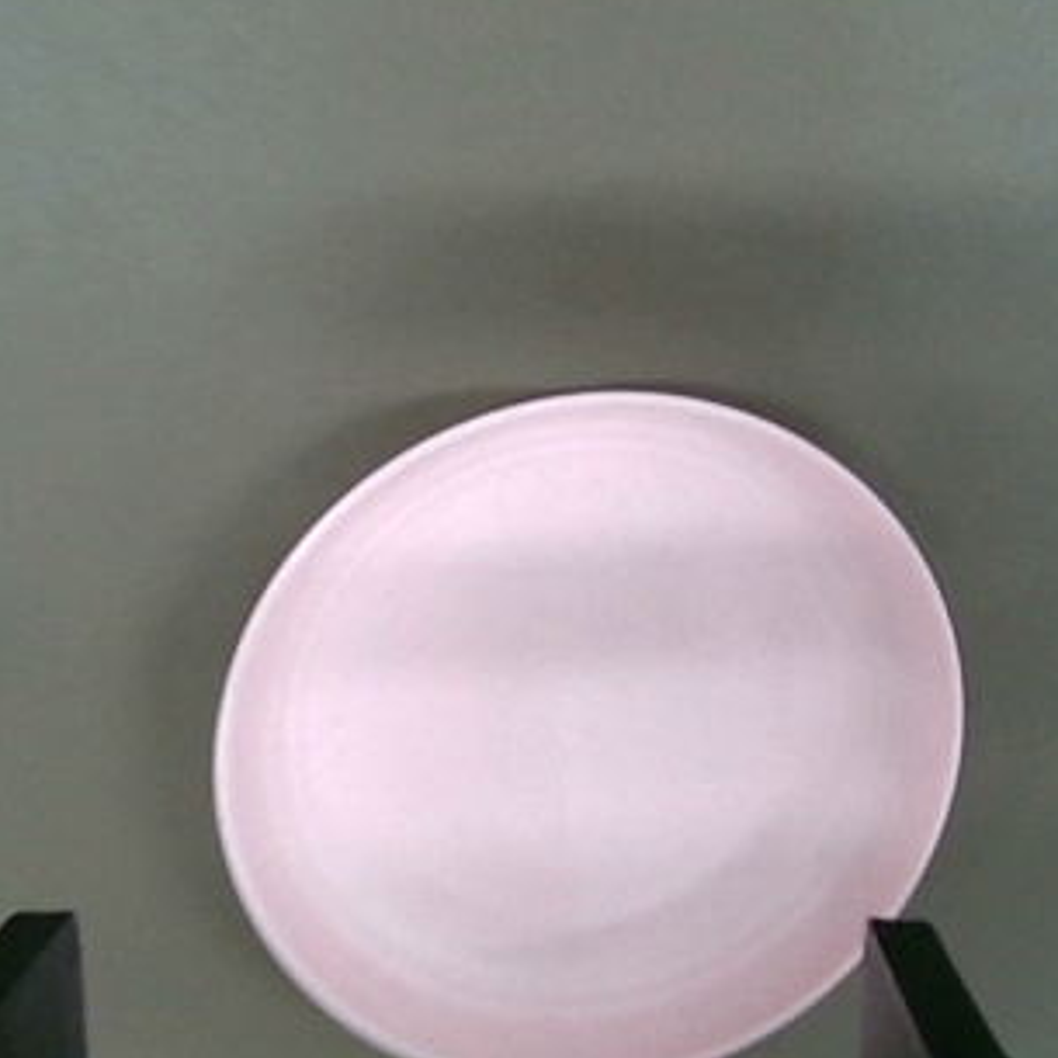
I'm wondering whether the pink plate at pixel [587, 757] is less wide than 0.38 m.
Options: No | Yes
Yes
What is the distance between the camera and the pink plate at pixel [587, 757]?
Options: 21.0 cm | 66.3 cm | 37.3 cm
37.3 cm
